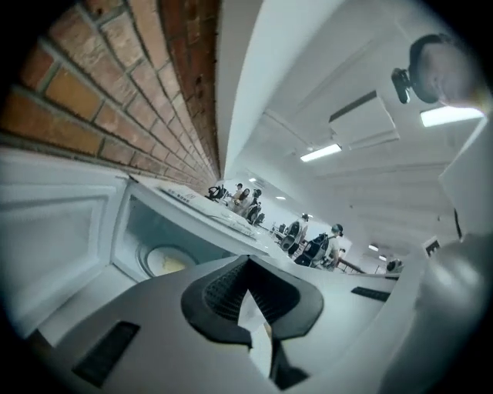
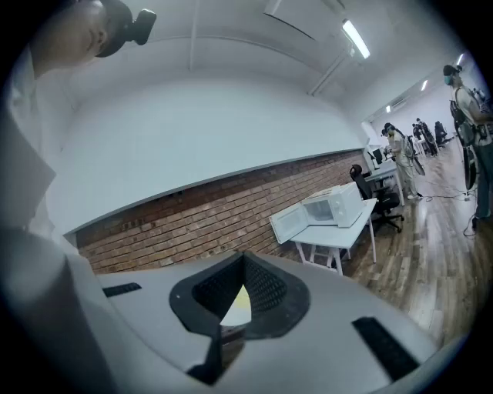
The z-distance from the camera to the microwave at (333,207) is 71.5 cm.
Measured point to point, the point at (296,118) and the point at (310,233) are 141.3 cm apart.
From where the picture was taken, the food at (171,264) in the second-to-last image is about 29.1 cm away.
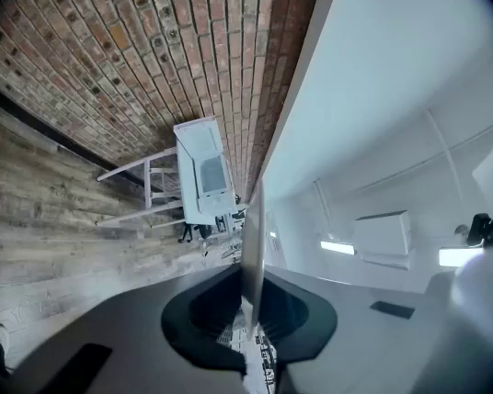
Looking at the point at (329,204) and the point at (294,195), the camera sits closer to the point at (329,204).
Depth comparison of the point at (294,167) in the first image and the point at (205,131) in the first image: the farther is the point at (294,167) in the first image.
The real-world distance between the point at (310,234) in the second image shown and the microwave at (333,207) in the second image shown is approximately 28.0 cm.
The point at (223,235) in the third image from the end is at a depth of 22.0 cm.
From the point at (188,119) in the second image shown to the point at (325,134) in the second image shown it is 183.6 cm.
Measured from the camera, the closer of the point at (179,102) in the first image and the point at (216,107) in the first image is the point at (179,102) in the first image.
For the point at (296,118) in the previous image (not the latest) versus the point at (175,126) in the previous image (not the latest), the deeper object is the point at (296,118) in the previous image (not the latest).
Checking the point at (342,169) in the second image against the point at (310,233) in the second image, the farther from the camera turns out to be the point at (342,169) in the second image.
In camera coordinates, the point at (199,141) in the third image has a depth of 83.5 cm.
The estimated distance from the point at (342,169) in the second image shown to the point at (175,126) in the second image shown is 246.5 cm.
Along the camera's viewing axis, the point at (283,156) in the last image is 131.7 cm out.
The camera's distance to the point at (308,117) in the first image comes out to 168.7 cm.
